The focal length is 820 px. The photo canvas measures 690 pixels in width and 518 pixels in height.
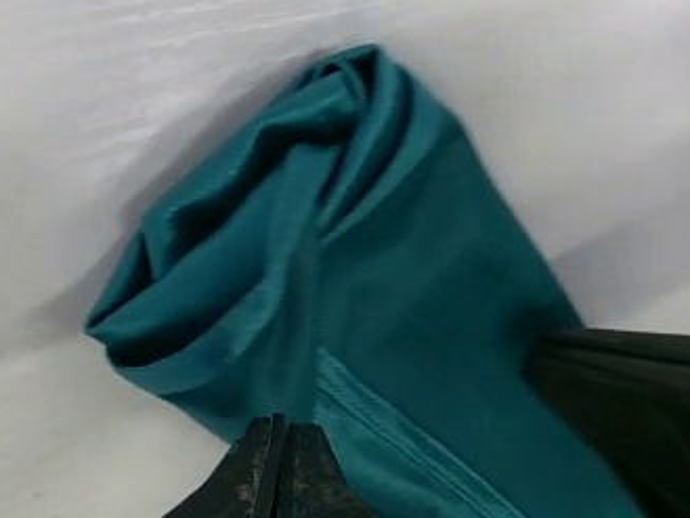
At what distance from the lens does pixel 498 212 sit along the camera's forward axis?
8.11 inches

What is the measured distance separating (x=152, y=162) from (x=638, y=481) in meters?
0.13

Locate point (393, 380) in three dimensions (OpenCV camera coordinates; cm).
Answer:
(1.2, 3.1, 20.9)

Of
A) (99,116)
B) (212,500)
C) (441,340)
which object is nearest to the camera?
(212,500)

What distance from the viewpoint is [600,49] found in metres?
0.21

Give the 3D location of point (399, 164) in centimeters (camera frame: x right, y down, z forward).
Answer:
(1.2, -2.0, 18.3)

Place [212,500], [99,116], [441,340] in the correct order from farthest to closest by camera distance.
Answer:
1. [441,340]
2. [99,116]
3. [212,500]

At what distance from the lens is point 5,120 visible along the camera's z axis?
14.8 centimetres

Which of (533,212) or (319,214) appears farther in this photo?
(533,212)

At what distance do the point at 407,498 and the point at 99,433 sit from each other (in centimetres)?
8.8

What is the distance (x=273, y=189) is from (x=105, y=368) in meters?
0.05

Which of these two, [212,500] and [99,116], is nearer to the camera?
[212,500]

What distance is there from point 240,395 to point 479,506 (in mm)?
98

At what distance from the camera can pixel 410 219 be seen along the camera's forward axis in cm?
19.4

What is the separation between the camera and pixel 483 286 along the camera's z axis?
21.1cm

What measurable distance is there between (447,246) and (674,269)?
9.5cm

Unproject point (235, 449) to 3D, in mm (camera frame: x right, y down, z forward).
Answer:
(-17, 29, 122)

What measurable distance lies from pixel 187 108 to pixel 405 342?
0.266 feet

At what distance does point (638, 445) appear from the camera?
0.19 m

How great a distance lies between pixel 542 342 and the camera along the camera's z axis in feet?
0.66

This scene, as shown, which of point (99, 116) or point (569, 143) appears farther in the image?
point (569, 143)

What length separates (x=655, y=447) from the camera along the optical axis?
0.18m

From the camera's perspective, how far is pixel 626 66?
0.22 m
